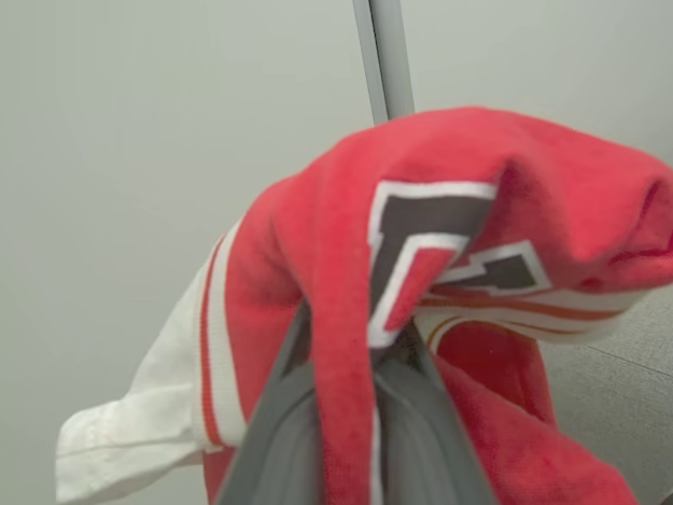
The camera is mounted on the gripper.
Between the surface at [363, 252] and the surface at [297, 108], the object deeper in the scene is the surface at [297, 108].
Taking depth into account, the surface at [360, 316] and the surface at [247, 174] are 59.8cm apart.
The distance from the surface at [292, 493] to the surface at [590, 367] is 49.7cm.
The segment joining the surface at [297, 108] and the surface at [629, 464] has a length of 53.2cm.
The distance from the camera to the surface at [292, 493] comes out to 6.0cm.
